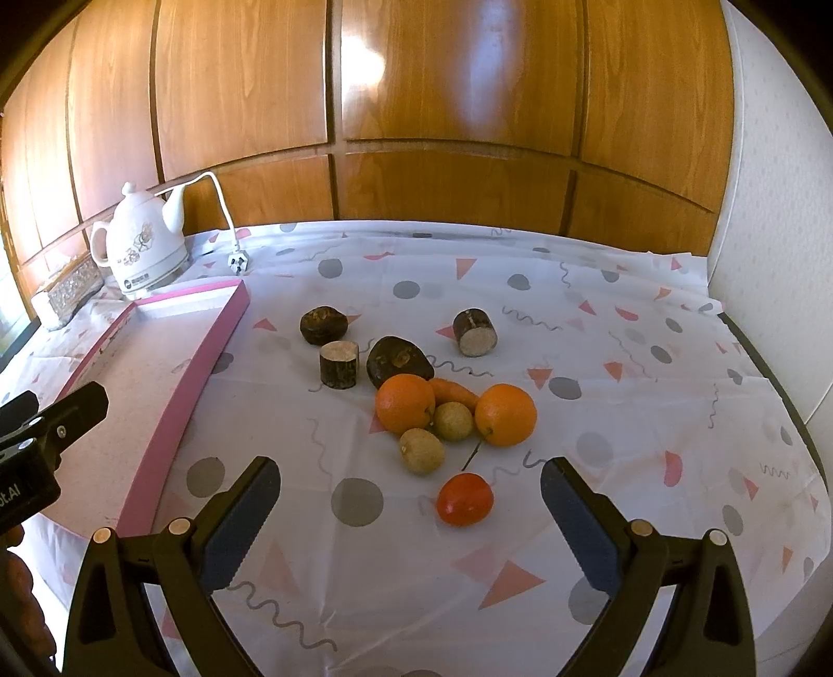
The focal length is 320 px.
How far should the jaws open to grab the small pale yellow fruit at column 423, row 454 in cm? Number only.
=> 2.4
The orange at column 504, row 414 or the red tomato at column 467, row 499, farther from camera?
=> orange
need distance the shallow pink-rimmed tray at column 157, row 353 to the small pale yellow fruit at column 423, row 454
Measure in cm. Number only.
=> 29.2
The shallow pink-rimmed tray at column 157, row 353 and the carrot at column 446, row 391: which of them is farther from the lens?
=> shallow pink-rimmed tray
